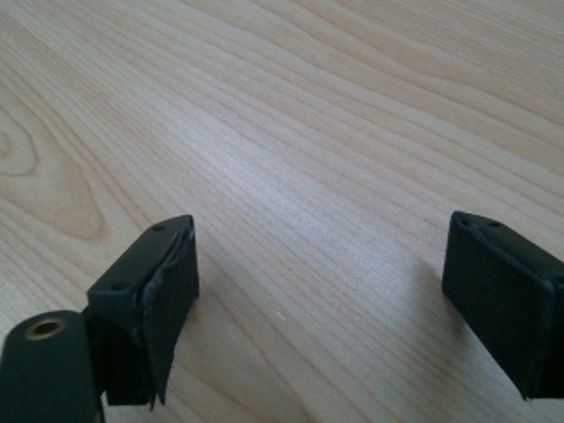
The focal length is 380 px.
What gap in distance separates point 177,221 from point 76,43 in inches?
4.73

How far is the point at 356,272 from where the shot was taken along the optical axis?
110mm

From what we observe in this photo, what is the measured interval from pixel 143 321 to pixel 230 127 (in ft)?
0.29

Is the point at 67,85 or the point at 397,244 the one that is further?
the point at 67,85

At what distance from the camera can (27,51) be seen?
160 mm

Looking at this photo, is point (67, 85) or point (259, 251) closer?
point (259, 251)

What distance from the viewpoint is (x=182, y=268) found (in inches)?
3.19

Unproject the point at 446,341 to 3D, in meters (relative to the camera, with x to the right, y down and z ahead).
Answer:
(0.044, 0.035, 0.100)

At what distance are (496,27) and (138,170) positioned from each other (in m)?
0.16

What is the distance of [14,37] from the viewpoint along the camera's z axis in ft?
0.54

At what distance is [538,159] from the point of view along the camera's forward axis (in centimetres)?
13.0

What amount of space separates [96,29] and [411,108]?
0.452ft

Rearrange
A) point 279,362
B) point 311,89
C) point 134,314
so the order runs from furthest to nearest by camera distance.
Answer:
point 311,89
point 279,362
point 134,314

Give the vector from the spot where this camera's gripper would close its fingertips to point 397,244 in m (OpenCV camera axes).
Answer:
(0.024, 0.001, 0.002)

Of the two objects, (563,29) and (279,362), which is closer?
(279,362)

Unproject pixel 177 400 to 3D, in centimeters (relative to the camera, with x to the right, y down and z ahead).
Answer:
(-2.6, 4.7, 9.4)

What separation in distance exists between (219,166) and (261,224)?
27 mm

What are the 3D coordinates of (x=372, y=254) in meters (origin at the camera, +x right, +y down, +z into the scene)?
(0.027, 0.013, 0.113)

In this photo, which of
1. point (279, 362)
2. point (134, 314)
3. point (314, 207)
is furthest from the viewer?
point (314, 207)

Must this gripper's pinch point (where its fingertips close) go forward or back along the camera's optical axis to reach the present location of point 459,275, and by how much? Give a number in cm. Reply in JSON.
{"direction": "back", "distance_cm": 2.6}

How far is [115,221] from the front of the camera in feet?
0.39

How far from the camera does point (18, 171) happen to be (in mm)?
129

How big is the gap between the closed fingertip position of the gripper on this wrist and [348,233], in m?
0.01

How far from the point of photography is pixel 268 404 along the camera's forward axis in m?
0.09

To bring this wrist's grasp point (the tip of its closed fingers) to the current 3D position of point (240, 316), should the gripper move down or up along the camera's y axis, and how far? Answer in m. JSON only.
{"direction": "down", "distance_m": 0.020}

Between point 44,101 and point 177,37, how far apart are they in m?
0.06

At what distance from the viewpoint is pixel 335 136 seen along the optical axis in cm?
13.5
